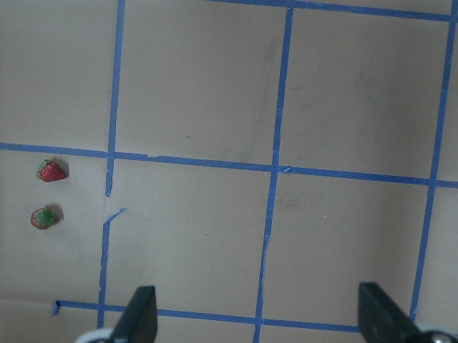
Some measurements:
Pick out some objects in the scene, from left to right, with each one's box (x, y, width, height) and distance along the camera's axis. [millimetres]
1. red strawberry: [31, 209, 27, 20], 473 mm
2. red strawberry: [36, 159, 31, 23], 466 mm

